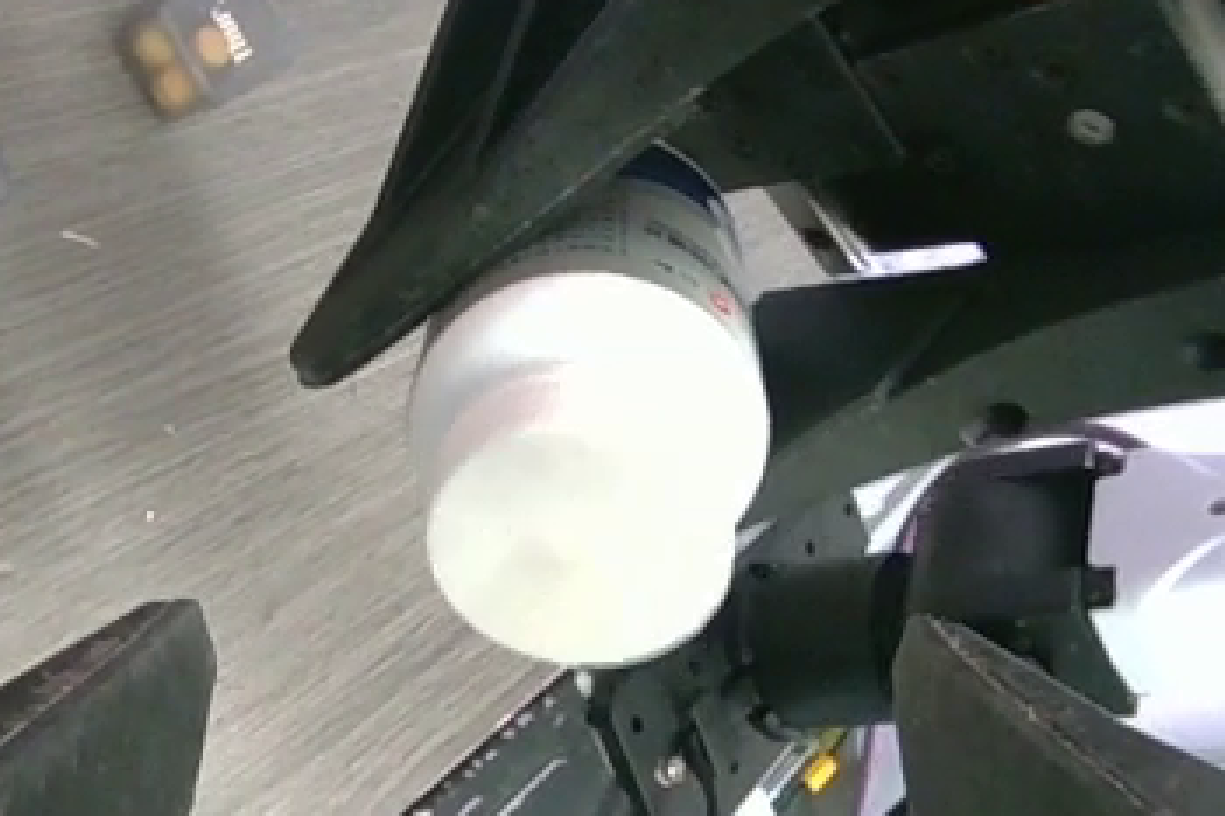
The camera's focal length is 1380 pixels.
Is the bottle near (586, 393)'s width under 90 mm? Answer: yes
